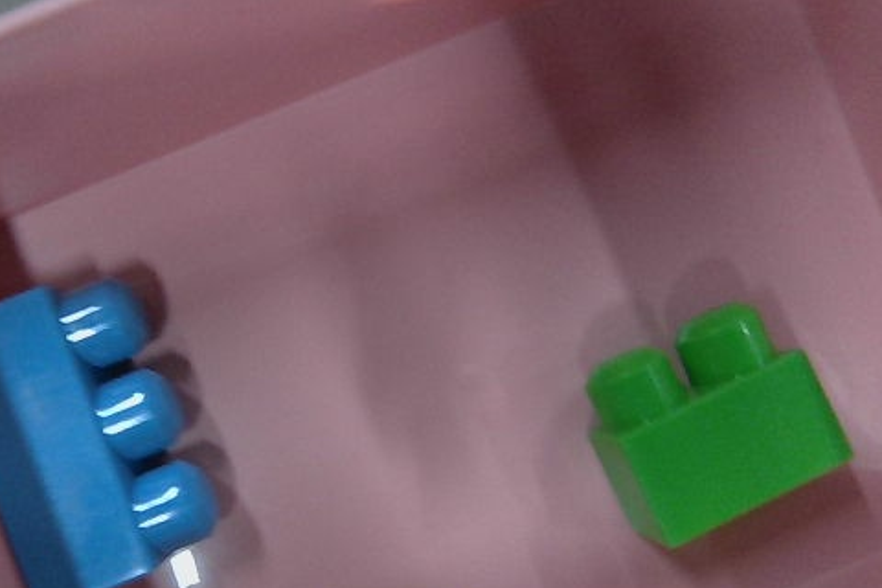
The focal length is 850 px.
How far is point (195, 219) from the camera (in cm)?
29.0
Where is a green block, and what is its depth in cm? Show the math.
Position in the image: (695, 456)
Edges: (607, 472), (812, 369)
Size in the image = √((812 − 607)² + (472 − 369)²) = 229 px
Physical size ≈ 6.8 cm
Depth = focal length × physical size / size in the image = 850 × 6.8 / 229 = 25.2 cm
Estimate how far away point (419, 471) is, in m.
0.289
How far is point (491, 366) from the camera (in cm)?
29.0
